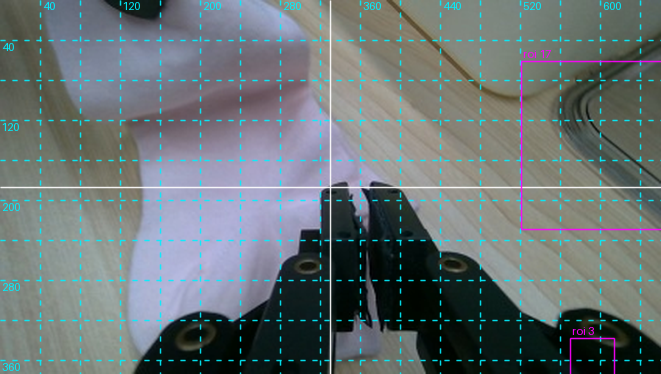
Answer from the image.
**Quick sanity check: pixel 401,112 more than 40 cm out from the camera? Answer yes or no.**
no

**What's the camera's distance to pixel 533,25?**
14.1 cm

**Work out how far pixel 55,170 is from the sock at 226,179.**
8.2 cm

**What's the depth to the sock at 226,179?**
11.5 cm

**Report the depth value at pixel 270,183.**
11.4 cm

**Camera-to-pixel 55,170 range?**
13.9 cm

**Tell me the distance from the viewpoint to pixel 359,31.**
19.7 cm

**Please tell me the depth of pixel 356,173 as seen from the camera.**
12.1 cm

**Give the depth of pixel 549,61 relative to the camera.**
15.4 cm

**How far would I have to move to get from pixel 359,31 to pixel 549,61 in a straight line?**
10.0 cm

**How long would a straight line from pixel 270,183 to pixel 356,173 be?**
3.0 cm

